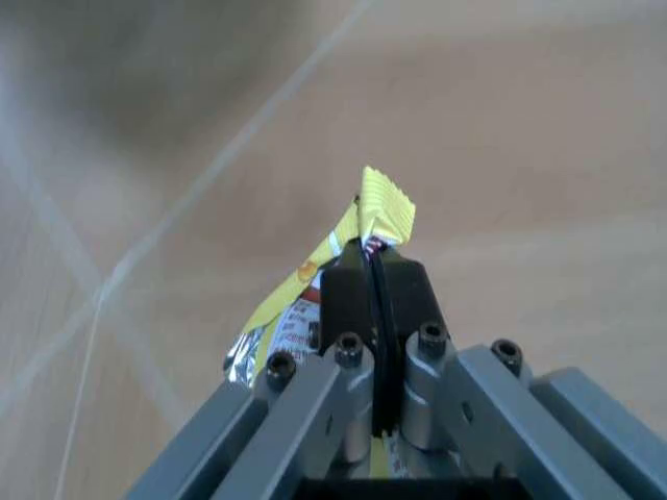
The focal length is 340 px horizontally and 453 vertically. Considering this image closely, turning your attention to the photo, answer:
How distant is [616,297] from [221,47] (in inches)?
11.52

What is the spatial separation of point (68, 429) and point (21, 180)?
0.153m

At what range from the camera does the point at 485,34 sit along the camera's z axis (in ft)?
0.809

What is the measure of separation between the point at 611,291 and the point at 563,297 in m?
0.024

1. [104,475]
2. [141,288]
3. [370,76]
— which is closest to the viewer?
[104,475]

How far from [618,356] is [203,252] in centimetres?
22.6

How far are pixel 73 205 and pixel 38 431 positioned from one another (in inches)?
4.35

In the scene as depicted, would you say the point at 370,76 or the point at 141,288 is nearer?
the point at 141,288

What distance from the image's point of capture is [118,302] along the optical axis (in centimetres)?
19.9

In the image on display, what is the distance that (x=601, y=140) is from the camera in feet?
0.674

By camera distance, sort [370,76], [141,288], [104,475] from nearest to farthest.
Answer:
[104,475] → [141,288] → [370,76]

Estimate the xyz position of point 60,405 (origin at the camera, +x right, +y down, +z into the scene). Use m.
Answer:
(-0.147, 0.063, 0.181)

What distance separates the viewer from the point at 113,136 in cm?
24.7

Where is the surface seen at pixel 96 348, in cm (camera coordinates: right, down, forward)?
(-13.4, 4.2, 19.0)

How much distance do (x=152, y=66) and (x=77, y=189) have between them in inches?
3.73

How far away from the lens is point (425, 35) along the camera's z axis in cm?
25.2

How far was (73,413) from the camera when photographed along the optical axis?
17.9 cm

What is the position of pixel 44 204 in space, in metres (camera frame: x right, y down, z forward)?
(-0.199, -0.024, 0.232)

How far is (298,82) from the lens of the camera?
248 millimetres

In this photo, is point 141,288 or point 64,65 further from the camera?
point 64,65

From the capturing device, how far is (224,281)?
19.7 cm

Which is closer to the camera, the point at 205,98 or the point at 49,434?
the point at 49,434

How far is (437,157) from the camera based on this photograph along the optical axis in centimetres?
21.3
